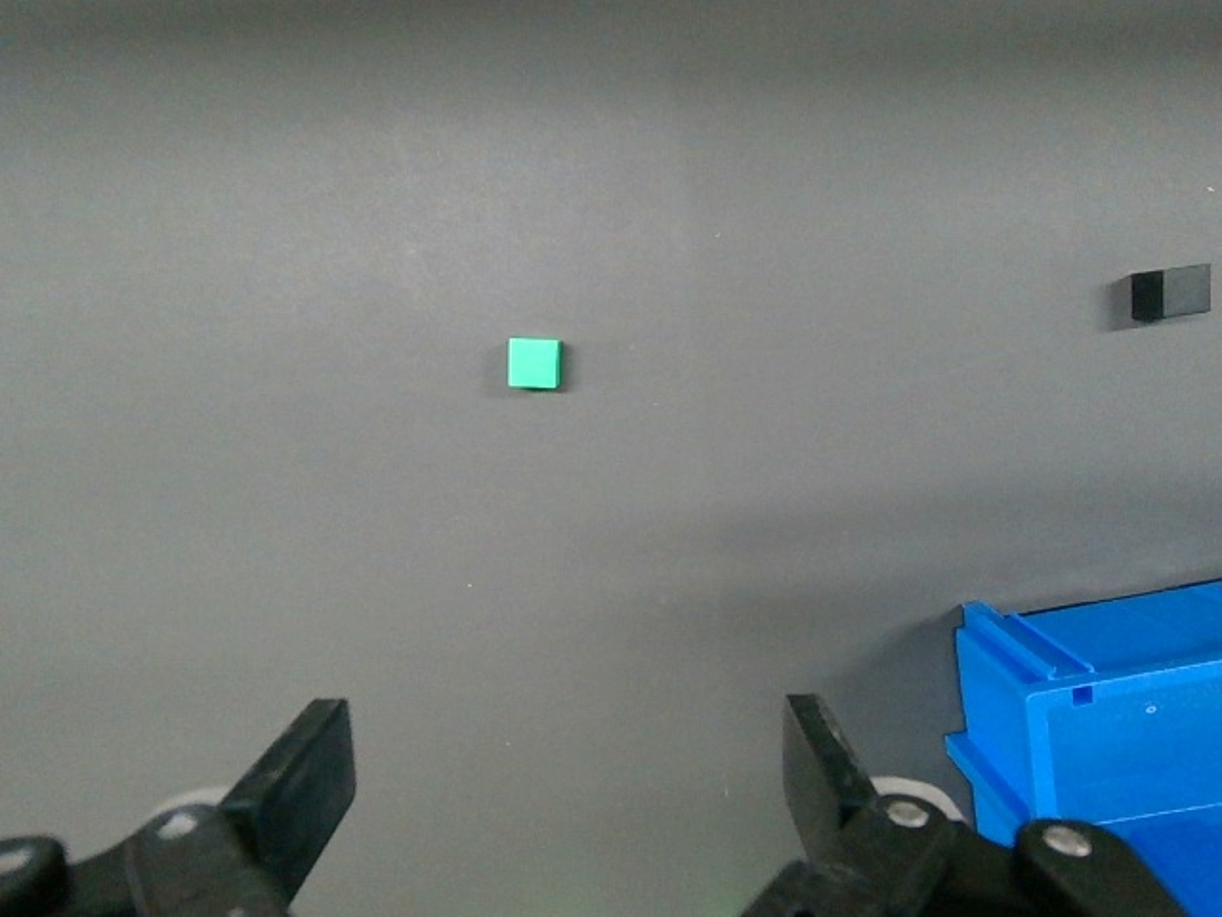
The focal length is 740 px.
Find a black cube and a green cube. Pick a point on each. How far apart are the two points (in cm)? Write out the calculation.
Black cube: at (1169, 293), depth ≈ 56.0 cm
Green cube: at (535, 363), depth ≈ 56.4 cm
Offset in the image plane ≈ 48.7 cm
Depth offset = 56.4 − 56.0 = 0.4 cm
Distance = √(offset in the image plane² + depth offset²) = √(48.7² + 0.4²) = 48.7 cm
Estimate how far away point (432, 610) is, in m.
0.611
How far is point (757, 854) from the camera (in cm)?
64.5
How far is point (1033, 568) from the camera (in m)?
0.604
